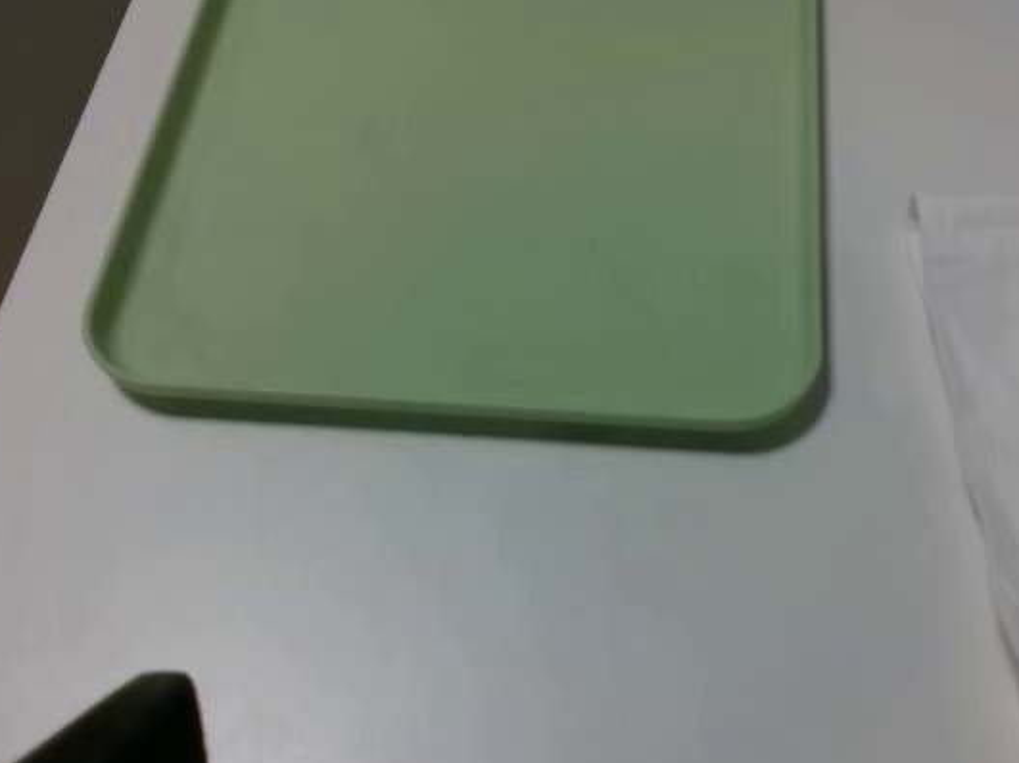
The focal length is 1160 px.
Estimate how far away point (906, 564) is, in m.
0.340
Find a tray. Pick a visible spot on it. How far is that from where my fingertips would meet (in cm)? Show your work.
Where the fingertips would meet: at (627, 742), depth ≈ 12.4 cm
Tray: at (473, 184), depth ≈ 40.9 cm
Forward = object depth - fingertip depth = 40.9 - 12.4 = 28.5 cm
Right of the fingertips ≈ -4.6 cm
Down from the fingertips ≈ -12.6 cm
Straight-line distance = √(forward² + right² + down²) = √(28.5² + (-4.6)² + (-12.6)²) = 31.5 cm
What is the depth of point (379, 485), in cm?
35.7
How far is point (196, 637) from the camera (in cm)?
33.3
